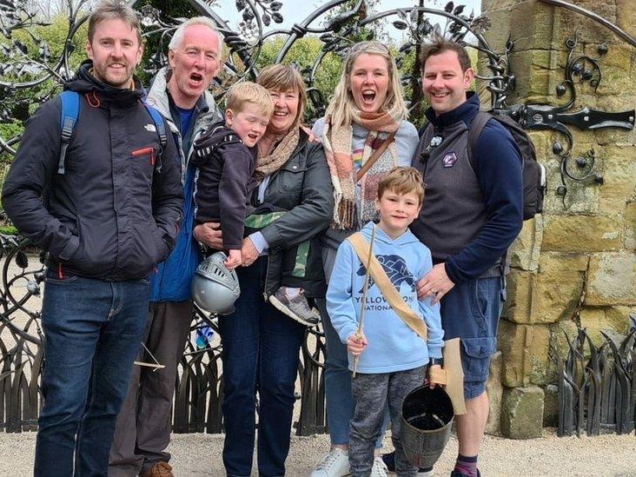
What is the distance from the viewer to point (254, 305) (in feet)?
10.6

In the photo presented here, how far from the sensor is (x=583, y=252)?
14.4ft

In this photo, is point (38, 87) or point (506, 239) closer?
point (506, 239)

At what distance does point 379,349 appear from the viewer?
3102mm

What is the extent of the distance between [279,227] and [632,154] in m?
2.29

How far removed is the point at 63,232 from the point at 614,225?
3063 mm

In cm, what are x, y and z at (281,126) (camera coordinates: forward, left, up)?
(325, 15, 46)

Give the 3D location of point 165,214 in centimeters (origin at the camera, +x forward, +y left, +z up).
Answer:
(289, 55, 9)

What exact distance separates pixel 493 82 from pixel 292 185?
62.2 inches

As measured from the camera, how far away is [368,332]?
311 cm

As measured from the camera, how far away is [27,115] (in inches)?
171

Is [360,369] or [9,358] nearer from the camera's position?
[360,369]

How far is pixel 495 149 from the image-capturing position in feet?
10.2

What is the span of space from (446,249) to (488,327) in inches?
15.2

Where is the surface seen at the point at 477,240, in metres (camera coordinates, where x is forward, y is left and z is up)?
(3.13, -0.62, -0.01)

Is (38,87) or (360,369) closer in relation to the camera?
(360,369)

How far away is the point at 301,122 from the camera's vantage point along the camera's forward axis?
3.44 meters

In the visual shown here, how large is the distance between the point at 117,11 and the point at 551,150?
2475 millimetres

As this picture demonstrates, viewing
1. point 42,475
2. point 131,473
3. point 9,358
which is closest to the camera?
point 42,475

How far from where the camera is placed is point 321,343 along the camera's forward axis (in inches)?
167

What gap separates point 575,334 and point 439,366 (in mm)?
1612

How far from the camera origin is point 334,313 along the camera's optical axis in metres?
3.08

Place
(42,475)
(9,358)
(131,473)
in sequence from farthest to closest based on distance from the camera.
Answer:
(9,358)
(131,473)
(42,475)
